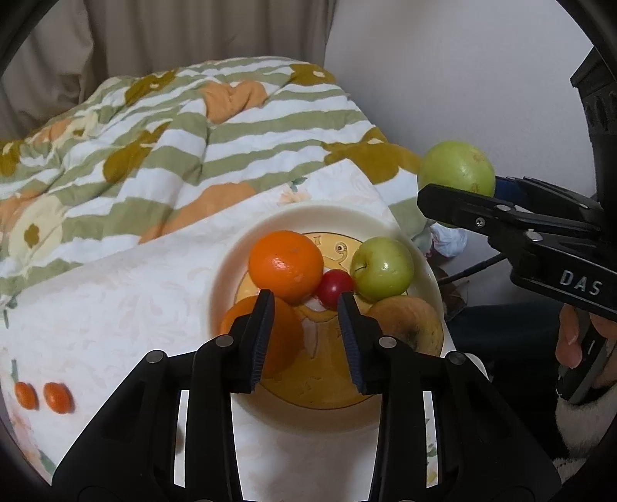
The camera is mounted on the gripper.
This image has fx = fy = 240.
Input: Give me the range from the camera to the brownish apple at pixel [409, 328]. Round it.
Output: Looks like 14 centimeters.
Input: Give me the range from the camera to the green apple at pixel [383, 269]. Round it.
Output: Looks like 18 centimeters.
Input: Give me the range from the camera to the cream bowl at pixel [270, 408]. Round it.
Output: Looks like 14 centimeters.
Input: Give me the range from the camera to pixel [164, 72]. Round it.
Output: Looks like 73 centimeters.
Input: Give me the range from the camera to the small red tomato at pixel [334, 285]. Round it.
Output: Looks like 18 centimeters.
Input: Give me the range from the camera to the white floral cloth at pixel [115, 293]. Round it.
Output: Looks like 17 centimeters.
